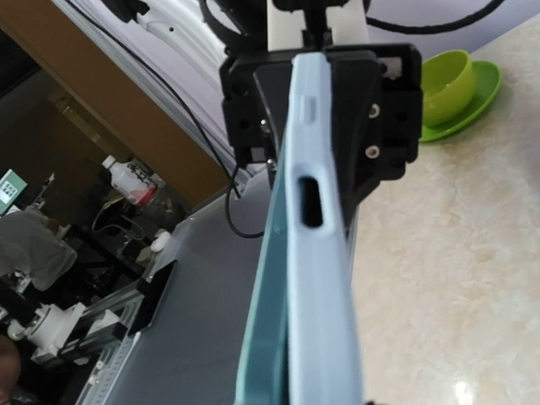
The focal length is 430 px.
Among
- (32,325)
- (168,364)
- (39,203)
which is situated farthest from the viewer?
(39,203)

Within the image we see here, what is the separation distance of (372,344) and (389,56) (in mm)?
250

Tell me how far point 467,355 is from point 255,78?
0.793 ft

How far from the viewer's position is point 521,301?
27.9 centimetres

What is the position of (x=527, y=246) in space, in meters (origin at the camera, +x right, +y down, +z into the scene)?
(0.206, 0.035, 0.306)

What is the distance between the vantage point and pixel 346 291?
0.077m

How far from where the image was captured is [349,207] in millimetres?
151

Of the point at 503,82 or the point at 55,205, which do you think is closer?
the point at 503,82

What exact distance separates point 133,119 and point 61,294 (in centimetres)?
172.6

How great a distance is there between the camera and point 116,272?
3520mm

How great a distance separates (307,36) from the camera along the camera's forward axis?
0.674ft

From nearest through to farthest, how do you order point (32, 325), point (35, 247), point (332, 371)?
point (332, 371), point (32, 325), point (35, 247)

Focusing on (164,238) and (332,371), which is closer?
(332,371)

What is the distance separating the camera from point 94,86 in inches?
62.65

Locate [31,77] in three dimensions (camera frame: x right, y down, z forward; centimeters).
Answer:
(-270.1, -144.8, 449.4)

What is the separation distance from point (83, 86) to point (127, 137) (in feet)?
0.872

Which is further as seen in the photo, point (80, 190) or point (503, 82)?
point (80, 190)

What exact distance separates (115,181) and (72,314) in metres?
0.344

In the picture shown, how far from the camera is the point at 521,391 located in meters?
0.235

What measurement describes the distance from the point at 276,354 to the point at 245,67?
0.157 m

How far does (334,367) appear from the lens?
66mm

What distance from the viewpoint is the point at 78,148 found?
4.554 m

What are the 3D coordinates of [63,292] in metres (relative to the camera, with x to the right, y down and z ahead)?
(-1.410, 0.625, 2.807)
